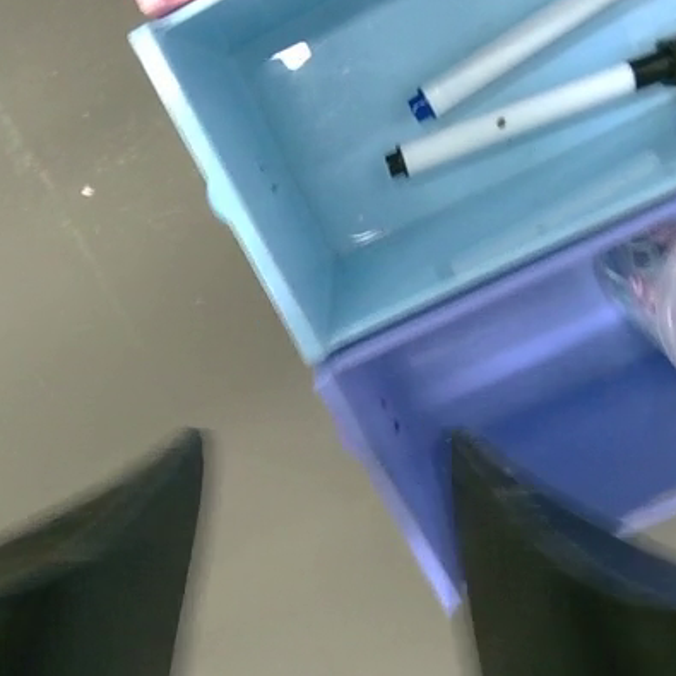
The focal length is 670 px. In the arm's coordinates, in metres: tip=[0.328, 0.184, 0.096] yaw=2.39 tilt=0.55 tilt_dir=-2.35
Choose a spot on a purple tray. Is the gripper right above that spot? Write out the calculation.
Purple tray: pixel (531, 363)
Going straight down, the gripper lands at: (325, 437)
Error right in the image ≈ 0.070 m
Error up in the image ≈ -0.007 m (measured parallel to the ground, though from here the point appears above the landing spot)
Image right, in the arm's axes = (cos(yaw), sin(yaw)) = (cos(2.39), sin(2.39)) = (-0.731, 0.683)
Image up, in the arm's axes = (-sin(yaw), cos(yaw)) = (-0.683, -0.731)
Move = error right × image right + error up × image up = 0.070 × (-0.731, 0.683) + (-0.007) × (-0.683, -0.731) = (-0.046, 0.053) m
Goal = tip + move = (0.328, 0.184) + (-0.046, 0.053) = (0.282, 0.237) m
Length of the move = √((-0.046)² + 0.053²) = 0.070 m
Lined up (within 0.02 m)? 0.070 ≥ 0.02, so no
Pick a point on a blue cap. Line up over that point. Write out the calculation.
Blue cap: pixel (420, 106)
Going straight down, the gripper lands at: (325, 437)
Error right in the image ≈ 0.028 m
Error up in the image ≈ 0.073 m
Image right, in the arm's axes = (cos(yaw), sin(yaw)) = (cos(2.39), sin(2.39)) = (-0.731, 0.683)
Image up, in the arm's axes = (-sin(yaw), cos(yaw)) = (-0.683, -0.731)
Move = error right × image right + error up × image up = 0.028 × (-0.731, 0.683) + 0.073 × (-0.683, -0.731) = (-0.070, -0.034) m
Goal = tip + move = (0.328, 0.184) + (-0.070, -0.034) = (0.258, 0.150) m
Length of the move = √((-0.070)² + (-0.034)²) = 0.078 m
Lined up to begin with (within 0.02 m)? 0.078 ≥ 0.02, so no
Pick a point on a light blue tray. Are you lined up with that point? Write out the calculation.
Light blue tray: pixel (286, 74)
Going straight down, the gripper lands at: (325, 437)
Error right in the image ≈ -0.011 m
Error up in the image ≈ 0.082 m
Image right, in the arm's axes = (cos(yaw), sin(yaw)) = (cos(2.39), sin(2.39)) = (-0.731, 0.683)
Image up, in the arm's axes = (-sin(yaw), cos(yaw)) = (-0.683, -0.731)
Move = error right × image right + error up × image up = -0.011 × (-0.731, 0.683) + 0.082 × (-0.683, -0.731) = (-0.048, -0.067) m
Goal = tip + move = (0.328, 0.184) + (-0.048, -0.067) = (0.280, 0.117) m
Length of the move = √((-0.048)² + (-0.067)²) = 0.082 m
Lined up (within 0.02 m)? 0.082 ≥ 0.02, so no
